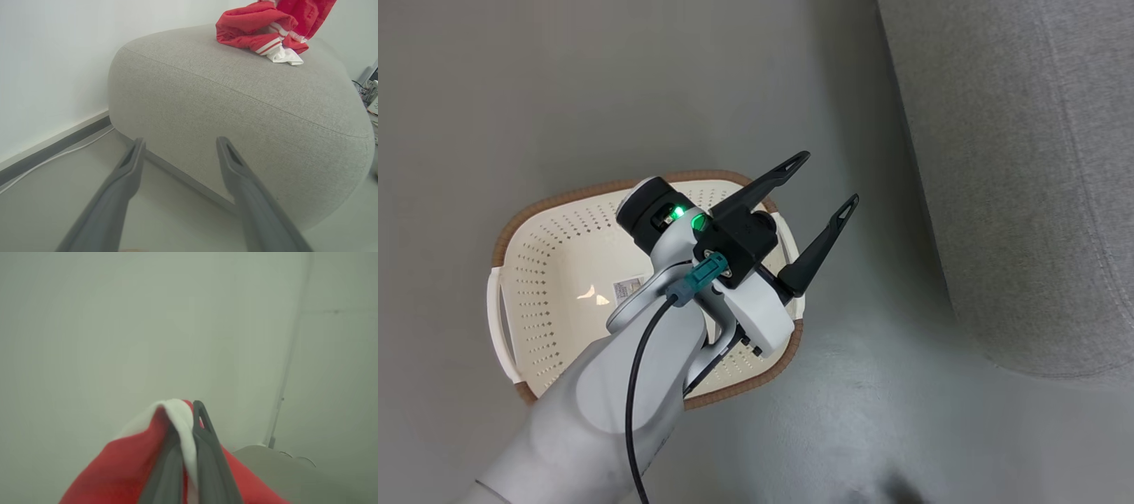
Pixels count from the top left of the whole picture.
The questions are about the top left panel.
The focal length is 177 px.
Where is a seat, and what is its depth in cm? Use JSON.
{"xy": [241, 110], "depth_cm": 28.8}
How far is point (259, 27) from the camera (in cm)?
33.3
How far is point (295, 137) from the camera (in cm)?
26.1
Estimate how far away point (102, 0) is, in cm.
44.8
